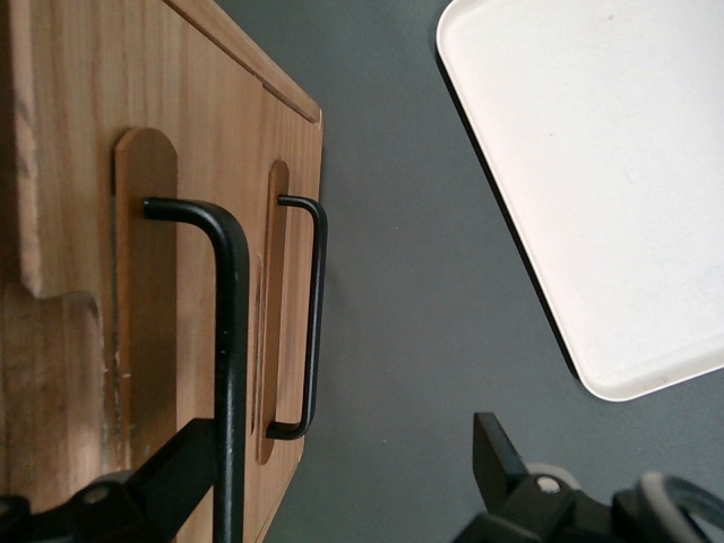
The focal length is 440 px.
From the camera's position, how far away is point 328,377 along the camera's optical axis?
438 millimetres

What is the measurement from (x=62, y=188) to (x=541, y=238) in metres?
0.364

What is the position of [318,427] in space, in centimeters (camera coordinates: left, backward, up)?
(5.1, -44.9, -16.0)

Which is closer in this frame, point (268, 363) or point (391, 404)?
point (268, 363)

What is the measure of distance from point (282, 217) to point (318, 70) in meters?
0.179

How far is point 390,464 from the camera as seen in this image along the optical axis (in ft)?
1.461

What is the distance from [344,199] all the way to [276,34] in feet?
0.522

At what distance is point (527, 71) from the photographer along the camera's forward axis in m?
0.368

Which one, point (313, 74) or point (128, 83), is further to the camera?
point (313, 74)

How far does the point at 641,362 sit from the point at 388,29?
0.376 meters

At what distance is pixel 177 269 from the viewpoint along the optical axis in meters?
0.162

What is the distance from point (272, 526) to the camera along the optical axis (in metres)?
0.475

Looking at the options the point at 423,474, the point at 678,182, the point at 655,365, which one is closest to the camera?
the point at 678,182

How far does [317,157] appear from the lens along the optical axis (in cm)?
38.1

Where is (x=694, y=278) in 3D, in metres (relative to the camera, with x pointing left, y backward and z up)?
(-0.287, -0.379, -0.006)

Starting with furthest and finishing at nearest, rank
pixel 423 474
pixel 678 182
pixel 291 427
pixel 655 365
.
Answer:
pixel 423 474 → pixel 655 365 → pixel 678 182 → pixel 291 427

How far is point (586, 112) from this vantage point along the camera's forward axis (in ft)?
1.206

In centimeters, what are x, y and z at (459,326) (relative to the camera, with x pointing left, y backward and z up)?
(-8.7, -41.3, -5.2)

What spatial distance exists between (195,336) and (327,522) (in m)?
0.376

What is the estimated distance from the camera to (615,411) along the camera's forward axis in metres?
0.407

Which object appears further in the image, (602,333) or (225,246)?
(602,333)

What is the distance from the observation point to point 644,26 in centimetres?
35.3

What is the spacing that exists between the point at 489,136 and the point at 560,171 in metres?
0.069
